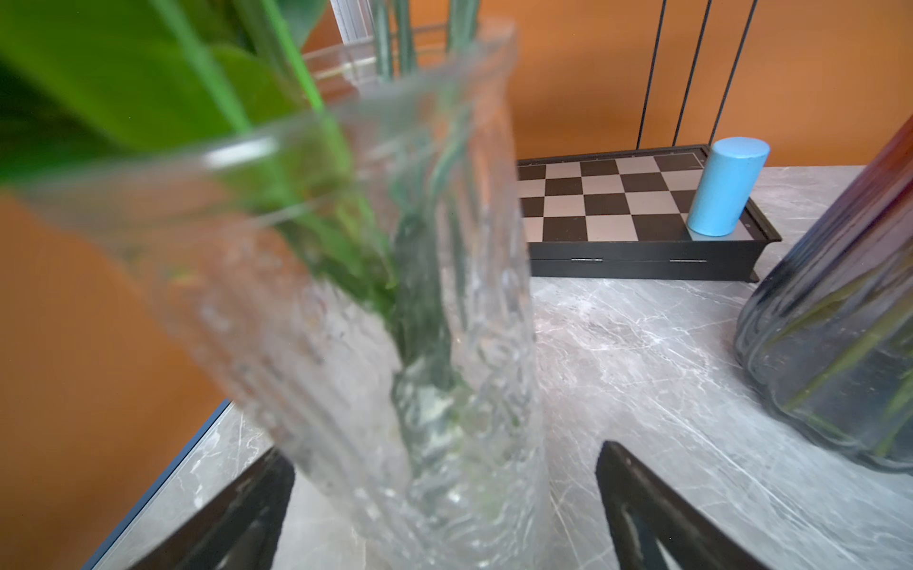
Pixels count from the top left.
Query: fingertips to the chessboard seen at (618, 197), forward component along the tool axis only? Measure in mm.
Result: About 232 mm.
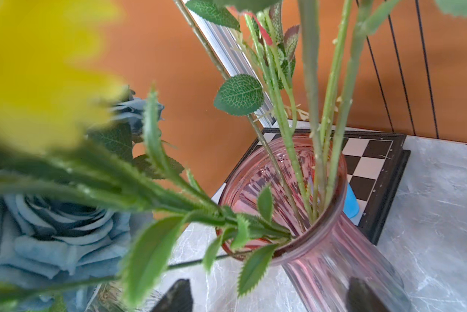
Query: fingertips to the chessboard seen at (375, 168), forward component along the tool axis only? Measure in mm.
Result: About 251 mm.
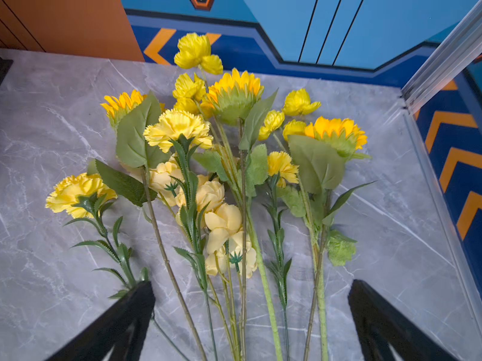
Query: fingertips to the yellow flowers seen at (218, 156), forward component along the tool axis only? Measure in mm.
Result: About 202 mm.
